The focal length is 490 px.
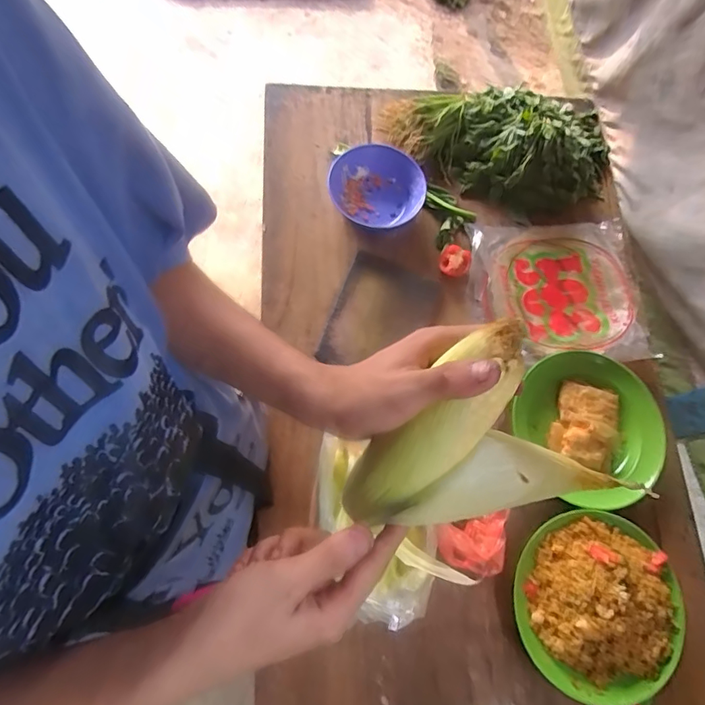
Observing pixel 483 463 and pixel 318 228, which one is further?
pixel 318 228

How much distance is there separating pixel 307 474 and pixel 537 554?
1.036 feet

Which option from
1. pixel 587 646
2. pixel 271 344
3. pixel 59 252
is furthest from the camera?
pixel 587 646

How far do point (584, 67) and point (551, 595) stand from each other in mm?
1127

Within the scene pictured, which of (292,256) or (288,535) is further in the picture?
(292,256)

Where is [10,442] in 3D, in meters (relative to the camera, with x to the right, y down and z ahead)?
(-0.151, 0.040, 0.215)

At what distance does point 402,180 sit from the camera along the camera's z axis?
0.773 metres

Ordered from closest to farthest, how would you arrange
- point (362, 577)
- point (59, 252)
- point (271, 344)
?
point (59, 252)
point (362, 577)
point (271, 344)

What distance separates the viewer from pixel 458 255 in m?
0.737

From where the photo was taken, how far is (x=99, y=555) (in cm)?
29.4

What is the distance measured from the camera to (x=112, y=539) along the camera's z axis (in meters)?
0.291

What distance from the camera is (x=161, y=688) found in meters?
0.255

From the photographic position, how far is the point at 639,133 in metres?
1.003

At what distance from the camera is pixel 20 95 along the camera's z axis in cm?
20.7

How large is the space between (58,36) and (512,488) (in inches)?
13.31

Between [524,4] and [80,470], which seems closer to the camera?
[80,470]

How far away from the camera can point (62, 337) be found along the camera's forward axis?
8.92 inches

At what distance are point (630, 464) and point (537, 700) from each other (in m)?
0.327

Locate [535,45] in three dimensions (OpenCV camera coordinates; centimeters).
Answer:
(83.4, -139.9, 221.7)

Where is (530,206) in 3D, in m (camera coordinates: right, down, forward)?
(0.300, -0.246, 0.819)

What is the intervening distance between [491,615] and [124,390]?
1.865 feet

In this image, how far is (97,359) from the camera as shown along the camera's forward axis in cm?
24.4

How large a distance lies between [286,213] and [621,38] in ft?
2.752
